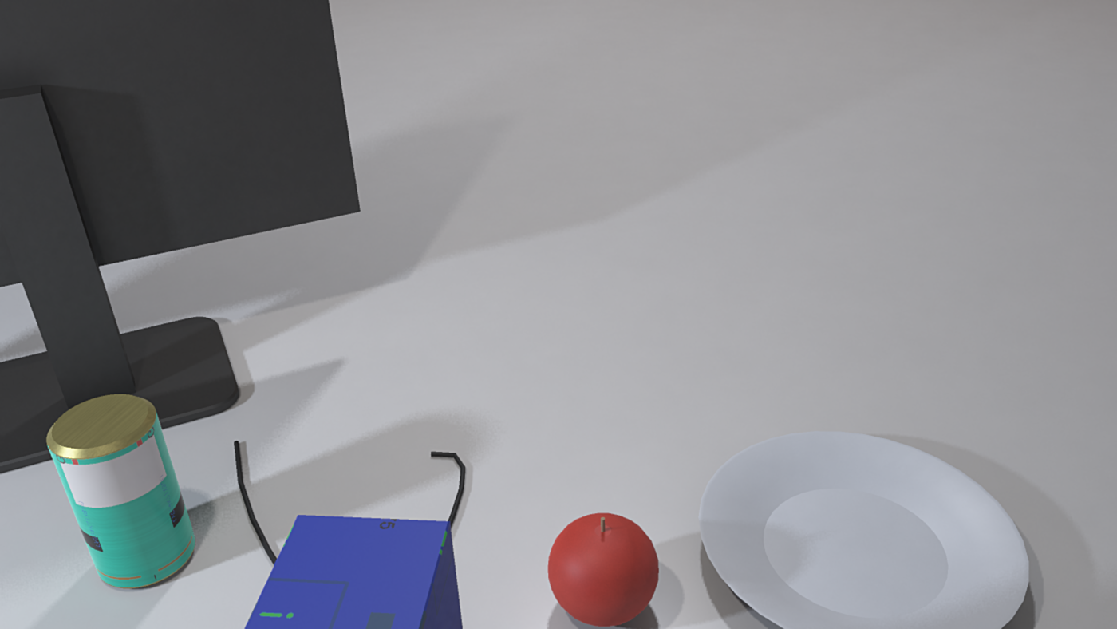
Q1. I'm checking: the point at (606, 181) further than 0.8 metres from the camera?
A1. Yes.

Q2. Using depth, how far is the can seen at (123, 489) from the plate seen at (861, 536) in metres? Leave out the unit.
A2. 0.50

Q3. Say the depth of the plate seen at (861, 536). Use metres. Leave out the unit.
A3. 0.66

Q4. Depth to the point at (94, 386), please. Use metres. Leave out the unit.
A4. 0.81

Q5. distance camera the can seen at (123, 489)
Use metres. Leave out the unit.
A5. 0.60

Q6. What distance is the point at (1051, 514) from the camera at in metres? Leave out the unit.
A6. 0.68

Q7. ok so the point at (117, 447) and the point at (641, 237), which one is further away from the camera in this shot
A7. point at (641, 237)

